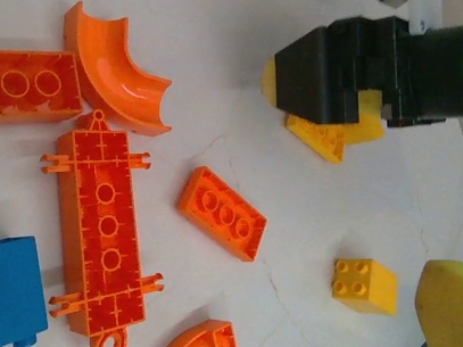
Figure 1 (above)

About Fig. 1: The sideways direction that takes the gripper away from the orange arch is right.
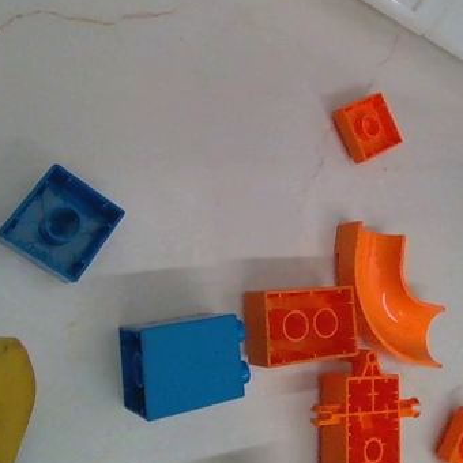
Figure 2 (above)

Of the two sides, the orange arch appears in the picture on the right.
